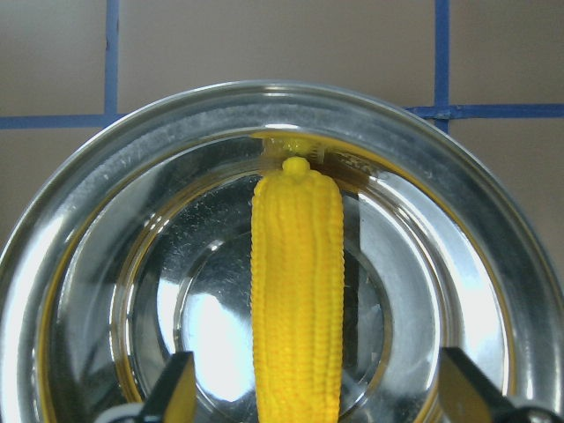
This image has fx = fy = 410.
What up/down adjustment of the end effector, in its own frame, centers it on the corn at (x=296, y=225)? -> Up 4.8 cm
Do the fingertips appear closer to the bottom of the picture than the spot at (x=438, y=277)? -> Yes
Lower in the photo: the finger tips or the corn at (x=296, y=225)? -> The finger tips
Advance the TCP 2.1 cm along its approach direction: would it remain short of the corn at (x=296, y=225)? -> Yes
